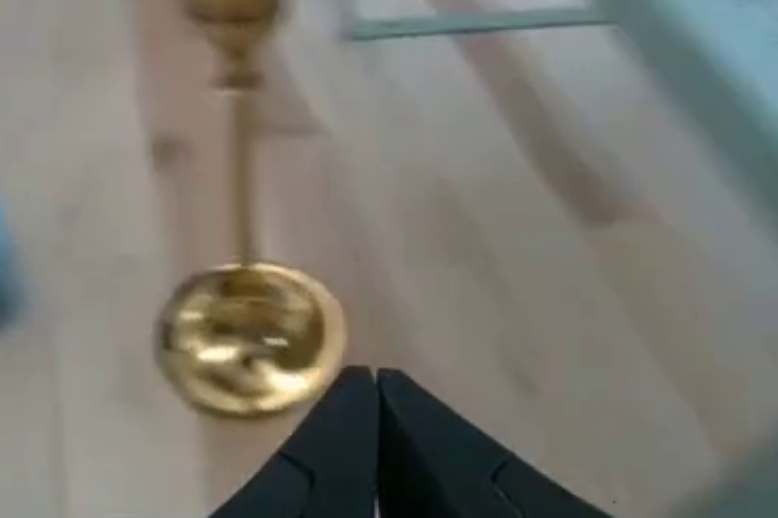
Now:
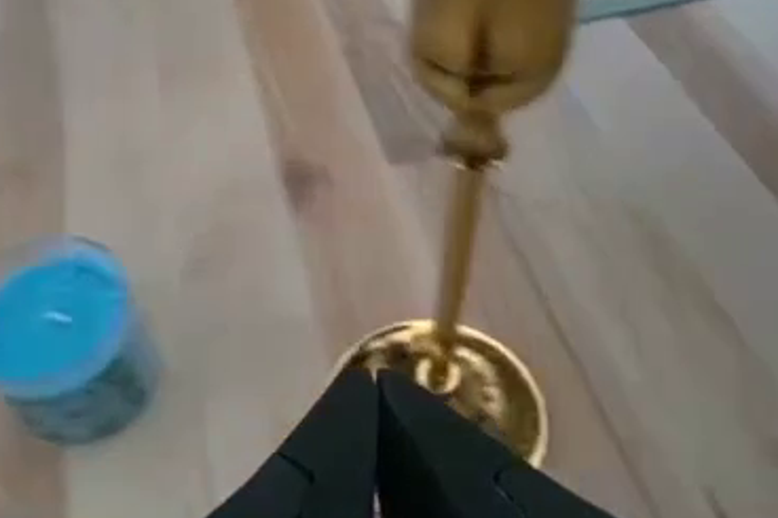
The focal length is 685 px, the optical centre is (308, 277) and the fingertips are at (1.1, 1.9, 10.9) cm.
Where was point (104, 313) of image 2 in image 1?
out of view
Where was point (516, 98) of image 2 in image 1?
[253, 36]
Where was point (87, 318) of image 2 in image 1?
out of view
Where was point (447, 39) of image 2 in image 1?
out of view
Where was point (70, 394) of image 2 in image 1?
out of view
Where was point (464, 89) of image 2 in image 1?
[223, 32]
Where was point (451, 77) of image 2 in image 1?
[215, 24]
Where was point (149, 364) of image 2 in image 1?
[14, 283]
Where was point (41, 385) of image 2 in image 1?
out of view
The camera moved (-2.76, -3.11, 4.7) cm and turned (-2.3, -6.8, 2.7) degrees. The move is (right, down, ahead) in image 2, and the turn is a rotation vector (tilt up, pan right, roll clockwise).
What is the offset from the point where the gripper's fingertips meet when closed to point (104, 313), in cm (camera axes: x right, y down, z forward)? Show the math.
In image 1: out of view, so can't triangulate
Depth ≈ 19.6 cm
Right of the camera = (x − centre x) × depth / focal length = (104 − 308) × 19.6 / 685 = -5.8 cm
Down from the camera = (y − centre y) × depth / focal length = (313 − 277) × 19.6 / 685 = 1.0 cm
From the fingertips = (right, down, depth) − fingertips = (-5.8, 1.0, 19.6) − (1.1, 1.9, 10.9) = (-6.9, -0.9, 8.7) cm
Between the fingers? no
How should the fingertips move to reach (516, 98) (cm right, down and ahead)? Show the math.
In image 1: (253, 36)
Lens distortion: small
With the camera's turn undone = (253, 36) rotated by (2.3, 6.8, -2.7) degrees = (322, 7)
Shift in x = 322 − 516 = -194 px
Pixels from centre = 322 − 308 = 14 px
Depth = (focal length × move right − pixels from centre × move ahead) / shift = (685 × (-2.76) − 14 × 4.7) / (-194) = (-1890.6 − 65.8) / (-194) = -1956.4 / (-194) = 10.1 cm
Right of the camera = (x − centre x) × depth / focal length = (516 − 308) × 10.1 / 685 = 3.1 cm
Down from the camera = (y − centre y) × depth / focal length = (98 − 277) × 10.1 / 685 = -2.6 cm
From the fingertips = (right, down, depth) − fingertips = (3.1, -2.6, 10.1) − (1.1, 1.9, 10.9) = (2.0, -4.5, -0.8) cm
Between the fingers? no
